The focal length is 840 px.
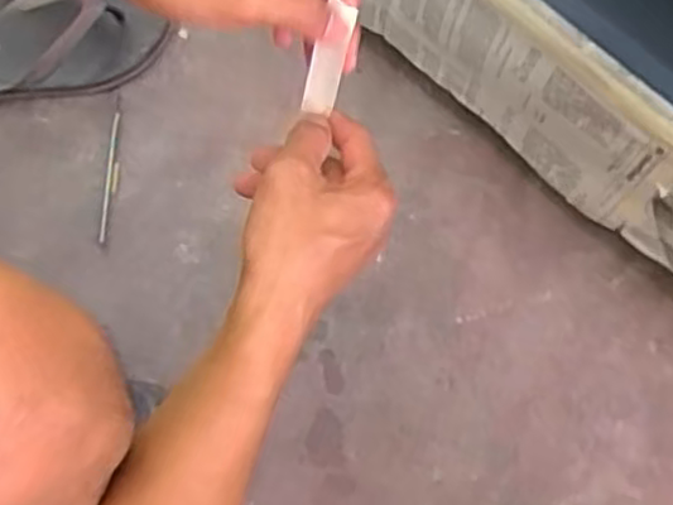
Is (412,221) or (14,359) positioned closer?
(14,359)

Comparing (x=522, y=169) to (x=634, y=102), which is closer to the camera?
(x=634, y=102)

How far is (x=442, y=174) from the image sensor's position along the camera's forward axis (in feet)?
2.488

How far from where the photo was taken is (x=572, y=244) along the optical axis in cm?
74.3

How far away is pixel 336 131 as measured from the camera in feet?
1.582

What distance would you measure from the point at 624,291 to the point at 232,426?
0.441m

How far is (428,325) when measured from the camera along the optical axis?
0.722 meters

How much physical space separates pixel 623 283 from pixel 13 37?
1.984 feet

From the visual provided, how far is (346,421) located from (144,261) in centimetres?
22.3

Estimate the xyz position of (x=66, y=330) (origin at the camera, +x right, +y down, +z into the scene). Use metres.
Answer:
(-0.109, 0.031, 0.345)

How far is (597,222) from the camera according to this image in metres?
0.709

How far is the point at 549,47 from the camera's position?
59.0 cm

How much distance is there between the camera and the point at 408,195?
0.753 m

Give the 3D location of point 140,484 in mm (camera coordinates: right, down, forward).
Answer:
(-93, 111, 407)

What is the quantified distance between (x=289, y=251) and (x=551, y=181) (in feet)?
1.199

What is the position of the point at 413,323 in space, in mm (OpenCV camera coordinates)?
(66, 62, 722)

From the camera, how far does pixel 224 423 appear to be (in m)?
0.415

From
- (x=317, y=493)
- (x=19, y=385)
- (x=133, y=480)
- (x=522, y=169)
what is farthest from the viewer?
(x=522, y=169)

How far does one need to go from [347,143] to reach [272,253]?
0.088 meters

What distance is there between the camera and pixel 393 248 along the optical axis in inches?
29.14

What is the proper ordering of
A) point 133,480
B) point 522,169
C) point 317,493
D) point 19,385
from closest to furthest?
point 19,385
point 133,480
point 317,493
point 522,169

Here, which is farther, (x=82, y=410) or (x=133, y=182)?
(x=133, y=182)

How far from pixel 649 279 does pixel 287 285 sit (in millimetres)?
434
